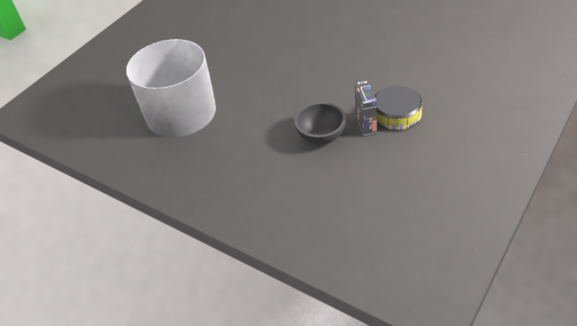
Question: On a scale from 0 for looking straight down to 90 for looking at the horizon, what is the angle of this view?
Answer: 44 deg.

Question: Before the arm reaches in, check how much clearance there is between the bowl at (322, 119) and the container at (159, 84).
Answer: 16.3 centimeters.

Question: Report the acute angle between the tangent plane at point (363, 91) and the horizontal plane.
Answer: 0 deg.

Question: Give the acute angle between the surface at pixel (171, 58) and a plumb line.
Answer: 1 deg.

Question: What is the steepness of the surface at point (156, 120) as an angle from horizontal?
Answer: 88 deg.

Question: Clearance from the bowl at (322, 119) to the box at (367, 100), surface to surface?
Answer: 2.5 centimeters.

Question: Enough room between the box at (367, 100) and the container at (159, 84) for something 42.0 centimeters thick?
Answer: No.

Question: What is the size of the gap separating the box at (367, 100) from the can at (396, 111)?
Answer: 0.4 centimeters.

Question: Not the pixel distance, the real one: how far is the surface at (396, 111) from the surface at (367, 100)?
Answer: 6.5 centimeters.

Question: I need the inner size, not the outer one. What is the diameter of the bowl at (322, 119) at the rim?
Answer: 7.7 centimeters.

